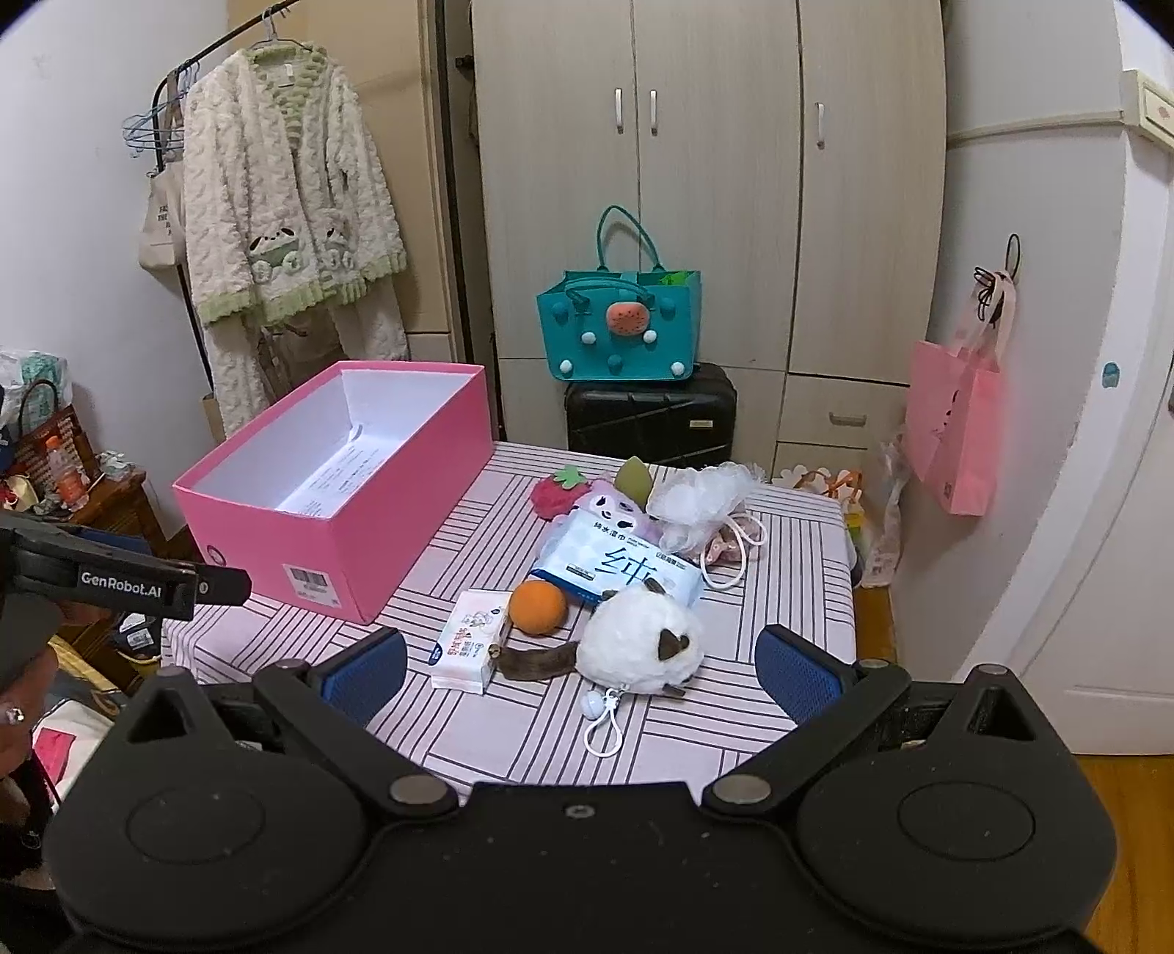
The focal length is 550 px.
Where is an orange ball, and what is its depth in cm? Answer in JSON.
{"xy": [536, 604], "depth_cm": 39.2}
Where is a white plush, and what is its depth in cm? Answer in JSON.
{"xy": [621, 637], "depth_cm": 32.7}
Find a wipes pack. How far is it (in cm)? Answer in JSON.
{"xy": [588, 558], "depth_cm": 41.9}
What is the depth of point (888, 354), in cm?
111.2
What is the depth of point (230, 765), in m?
0.053
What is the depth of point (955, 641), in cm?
82.6
